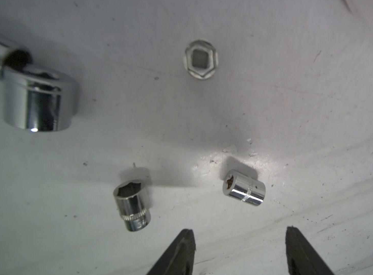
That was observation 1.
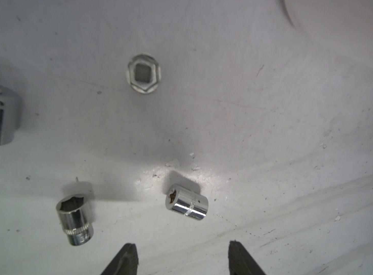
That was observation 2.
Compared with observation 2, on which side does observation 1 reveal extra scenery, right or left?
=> left
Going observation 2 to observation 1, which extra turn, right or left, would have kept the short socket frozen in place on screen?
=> right
